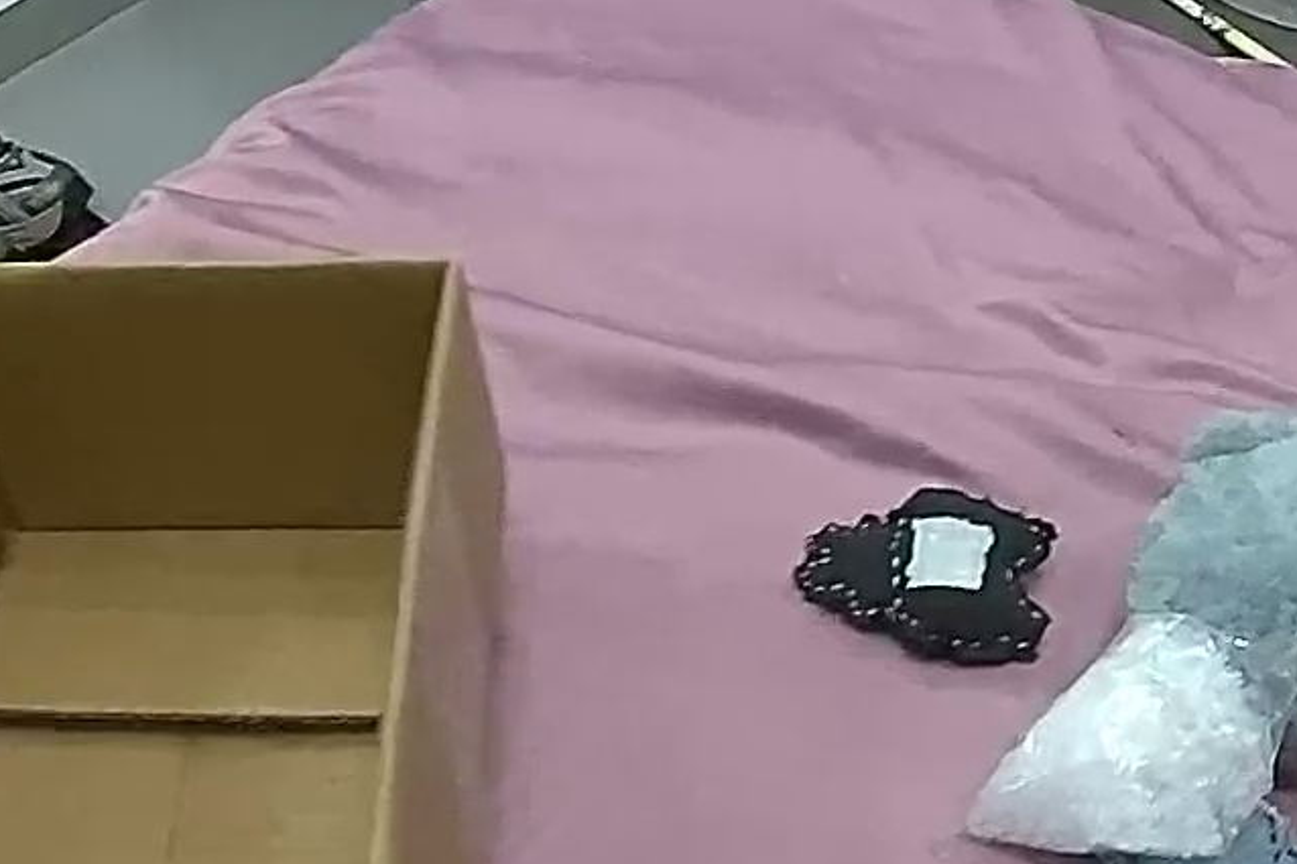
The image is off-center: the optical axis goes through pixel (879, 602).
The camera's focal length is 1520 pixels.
Question: where is the black pouch relative to the camera? answer as x, y, z in centimetres, using x right, y down, z forward.
Answer: (1.9, 0.3, 40.5)

